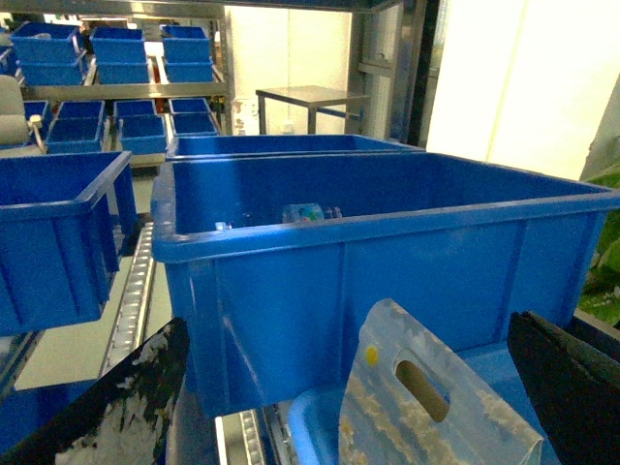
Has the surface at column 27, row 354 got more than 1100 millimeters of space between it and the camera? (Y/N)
N
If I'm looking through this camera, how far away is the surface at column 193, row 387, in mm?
About 332 millimeters.
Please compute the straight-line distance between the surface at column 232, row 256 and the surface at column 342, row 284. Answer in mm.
They're about 97 millimeters apart.
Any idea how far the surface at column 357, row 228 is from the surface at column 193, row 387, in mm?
Close to 197 millimeters.
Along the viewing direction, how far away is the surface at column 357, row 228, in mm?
Around 299 millimeters.
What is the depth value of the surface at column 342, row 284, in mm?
That's 319 millimeters.
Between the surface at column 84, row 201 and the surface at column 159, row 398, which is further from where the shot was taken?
The surface at column 84, row 201 is further away.
